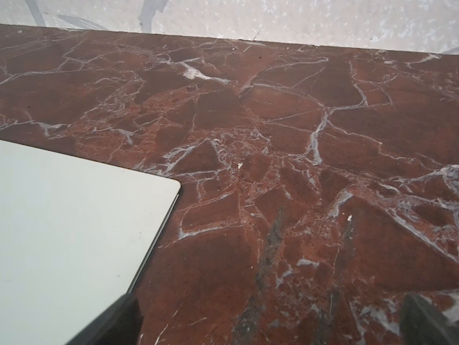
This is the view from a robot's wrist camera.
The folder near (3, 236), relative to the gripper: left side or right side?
left
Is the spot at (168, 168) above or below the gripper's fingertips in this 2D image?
above
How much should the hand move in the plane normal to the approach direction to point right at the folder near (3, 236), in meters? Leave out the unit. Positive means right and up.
[-0.191, -0.049]
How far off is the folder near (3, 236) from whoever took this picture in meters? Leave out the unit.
0.194
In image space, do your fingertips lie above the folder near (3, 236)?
no
